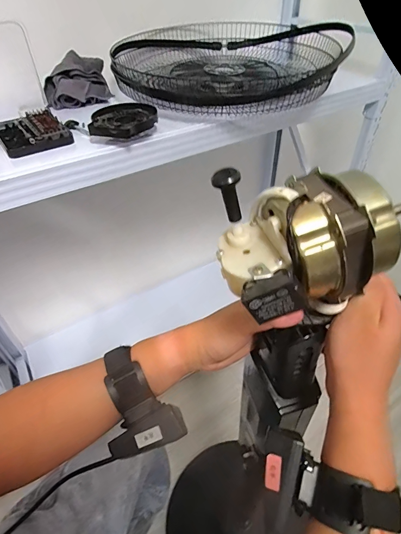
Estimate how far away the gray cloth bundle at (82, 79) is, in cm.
74.4
